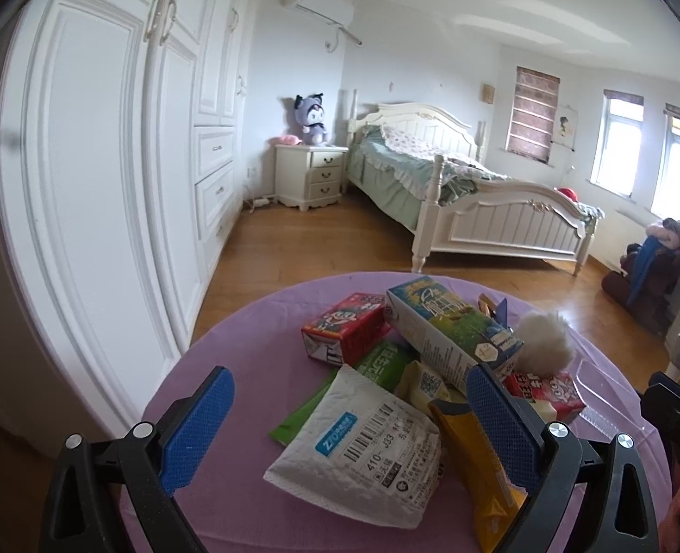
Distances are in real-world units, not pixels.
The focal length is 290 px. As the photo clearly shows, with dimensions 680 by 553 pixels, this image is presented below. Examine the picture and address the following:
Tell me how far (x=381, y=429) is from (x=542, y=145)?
4368mm

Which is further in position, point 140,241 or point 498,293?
point 140,241

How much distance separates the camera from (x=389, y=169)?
206.8 cm

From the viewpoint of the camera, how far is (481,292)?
394mm

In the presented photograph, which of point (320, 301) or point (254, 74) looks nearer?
point (320, 301)

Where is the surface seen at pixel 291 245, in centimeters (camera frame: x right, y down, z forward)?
(-32.1, -20.8, 187.2)

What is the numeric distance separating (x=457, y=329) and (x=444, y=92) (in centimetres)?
388.5

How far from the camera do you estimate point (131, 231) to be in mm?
529

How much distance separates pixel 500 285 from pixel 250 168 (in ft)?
7.392

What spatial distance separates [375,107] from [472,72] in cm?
155.9

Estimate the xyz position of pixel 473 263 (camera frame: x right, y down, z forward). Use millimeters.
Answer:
(965, -104, 1910)

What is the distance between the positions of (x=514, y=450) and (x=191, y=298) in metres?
1.121

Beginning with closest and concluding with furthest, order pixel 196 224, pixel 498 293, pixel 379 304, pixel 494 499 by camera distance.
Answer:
pixel 494 499 < pixel 379 304 < pixel 498 293 < pixel 196 224

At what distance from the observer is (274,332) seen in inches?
11.31

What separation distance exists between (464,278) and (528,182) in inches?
31.50

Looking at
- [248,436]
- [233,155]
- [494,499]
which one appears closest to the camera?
[494,499]

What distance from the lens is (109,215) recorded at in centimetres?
43.2

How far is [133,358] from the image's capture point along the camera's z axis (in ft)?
1.725

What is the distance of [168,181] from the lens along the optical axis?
2.270 feet

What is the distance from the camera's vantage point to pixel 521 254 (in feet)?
5.930

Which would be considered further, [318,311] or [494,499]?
[318,311]

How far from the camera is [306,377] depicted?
0.246 metres

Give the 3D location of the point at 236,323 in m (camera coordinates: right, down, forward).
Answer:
(-0.110, 0.050, 0.289)
